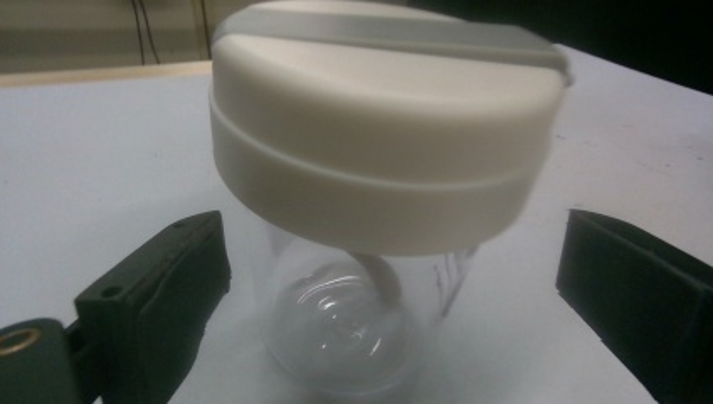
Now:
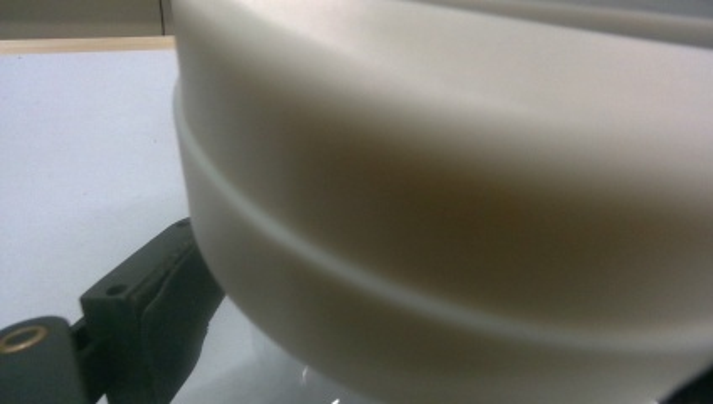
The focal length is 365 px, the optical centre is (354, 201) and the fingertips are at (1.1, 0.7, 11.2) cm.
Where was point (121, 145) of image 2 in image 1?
[126, 160]
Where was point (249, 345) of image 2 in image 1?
[252, 304]
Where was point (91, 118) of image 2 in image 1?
[97, 138]
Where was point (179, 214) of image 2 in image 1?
[177, 215]
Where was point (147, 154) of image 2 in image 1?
[149, 166]
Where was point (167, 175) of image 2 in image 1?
[167, 184]
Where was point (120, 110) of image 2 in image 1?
[122, 130]
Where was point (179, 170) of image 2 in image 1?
[178, 179]
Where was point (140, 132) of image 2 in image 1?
[140, 148]
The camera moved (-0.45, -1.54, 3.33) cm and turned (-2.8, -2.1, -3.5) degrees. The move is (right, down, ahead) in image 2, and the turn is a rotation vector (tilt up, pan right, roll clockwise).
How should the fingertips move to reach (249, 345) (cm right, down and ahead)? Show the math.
Match in image 1: (252, 304)
Lens distortion: small
Without the rotation = (252, 304) rotated by (2.8, 2.1, 3.5) degrees = (262, 278)
Disparity in y = 278 - 345 = -67 px
Pixels from centre = 278 - 201 = 77 px
Depth = (focal length × move down - pixels from centre × move ahead) / disparity = (365 × (-1.54) - 77 × 3.33) / (-67) = (-562.1 - 256.41) / (-67) = -818.51 / (-67) = 12.2 cm
Right of the camera = (x - centre x) × depth / focal length = (249 - 354) × 12.2 / 365 = -3.5 cm
Down from the camera = (y - centre y) × depth / focal length = (345 - 201) × 12.2 / 365 = 4.8 cm
Offset = (right, down, depth) - fingertips = (-3.5, 4.8, 12.2) - (1.1, 0.7, 11.2) = (-4.6, 4.1, 1.0) cm
If I closed now, would that point be between the fingertips? no
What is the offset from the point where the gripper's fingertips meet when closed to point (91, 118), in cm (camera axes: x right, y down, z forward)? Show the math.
Match in image 1: (97, 138)
Lens distortion: small
Without the rotation = (97, 138) rotated by (2.8, 2.1, 3.5) degrees = (119, 106)
Disparity in x = 119 - 91 = 28 px
Pixels from centre = 119 - 354 = -235 px
Depth = (focal length × move right - pixels from centre × move ahead) / disparity = (365 × (-0.45) - (-235) × 3.33) / 28 = (-164.25 - (-782.55)) / 28 = 618.3 / 28 = 22.1 cm
Right of the camera ≈ -16.1 cm
Down from the camera ≈ -5.1 cm
Offset = (right, down, depth) - fingertips = (-16.1, -5.1, 22.1) - (1.1, 0.7, 11.2) = (-17.2, -5.8, 10.9) cm
If I closed now, would that point be between the fingertips? no
